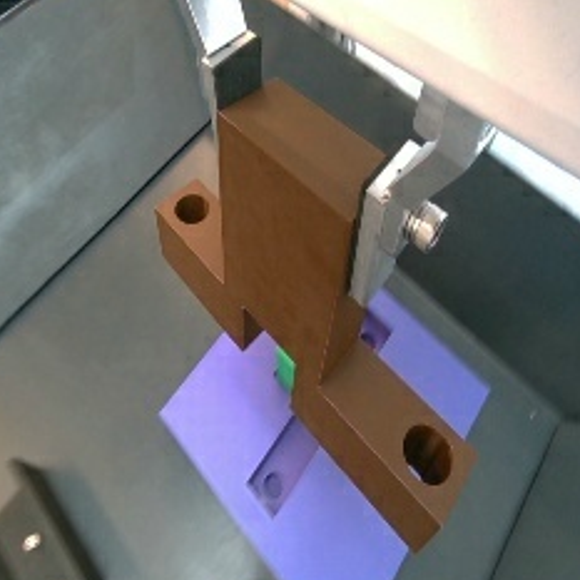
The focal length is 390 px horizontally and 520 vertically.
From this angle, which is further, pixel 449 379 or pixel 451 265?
pixel 451 265

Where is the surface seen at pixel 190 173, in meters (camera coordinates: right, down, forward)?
(-0.142, -0.125, 0.551)

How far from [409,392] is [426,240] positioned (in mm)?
76

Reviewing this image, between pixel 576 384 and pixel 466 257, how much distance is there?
0.143 metres

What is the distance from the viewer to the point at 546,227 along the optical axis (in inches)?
14.26

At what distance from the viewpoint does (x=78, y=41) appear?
0.487 meters

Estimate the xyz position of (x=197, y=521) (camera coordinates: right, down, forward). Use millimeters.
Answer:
(-94, 177, 388)

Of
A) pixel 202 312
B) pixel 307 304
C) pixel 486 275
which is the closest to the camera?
pixel 307 304

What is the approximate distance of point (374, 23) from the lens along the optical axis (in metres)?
0.076

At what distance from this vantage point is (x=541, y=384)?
1.411 feet

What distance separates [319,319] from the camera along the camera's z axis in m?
0.143

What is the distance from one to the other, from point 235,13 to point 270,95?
24 millimetres

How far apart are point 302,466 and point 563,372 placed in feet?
0.917

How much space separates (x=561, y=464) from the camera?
0.393 metres

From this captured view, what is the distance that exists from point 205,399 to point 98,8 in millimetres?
411

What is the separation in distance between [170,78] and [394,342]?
415 mm

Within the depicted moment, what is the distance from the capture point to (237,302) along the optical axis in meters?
0.185

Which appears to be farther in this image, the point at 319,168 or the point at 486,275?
the point at 486,275

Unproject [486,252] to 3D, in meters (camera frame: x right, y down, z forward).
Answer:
(0.205, -0.029, 0.411)

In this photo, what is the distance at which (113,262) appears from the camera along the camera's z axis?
498 millimetres

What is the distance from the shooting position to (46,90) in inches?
18.52

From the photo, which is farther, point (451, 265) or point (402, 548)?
point (451, 265)

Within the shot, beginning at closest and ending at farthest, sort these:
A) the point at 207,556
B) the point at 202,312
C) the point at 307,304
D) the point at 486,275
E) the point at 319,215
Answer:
1. the point at 319,215
2. the point at 307,304
3. the point at 207,556
4. the point at 486,275
5. the point at 202,312
